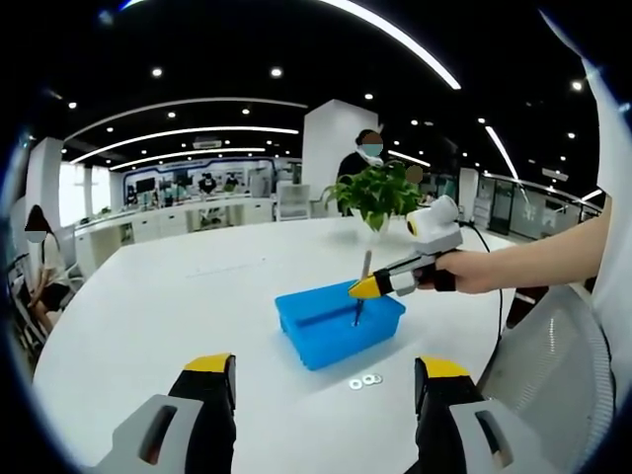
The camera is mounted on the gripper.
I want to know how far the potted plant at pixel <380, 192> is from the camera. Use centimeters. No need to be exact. About 69 cm
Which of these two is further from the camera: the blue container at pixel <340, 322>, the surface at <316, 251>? The surface at <316, 251>
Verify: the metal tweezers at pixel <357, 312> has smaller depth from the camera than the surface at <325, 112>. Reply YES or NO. YES
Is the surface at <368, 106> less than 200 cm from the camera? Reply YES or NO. NO
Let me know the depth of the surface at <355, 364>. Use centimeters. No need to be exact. About 25 cm
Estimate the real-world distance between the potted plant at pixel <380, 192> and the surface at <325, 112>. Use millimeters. About 3181 mm
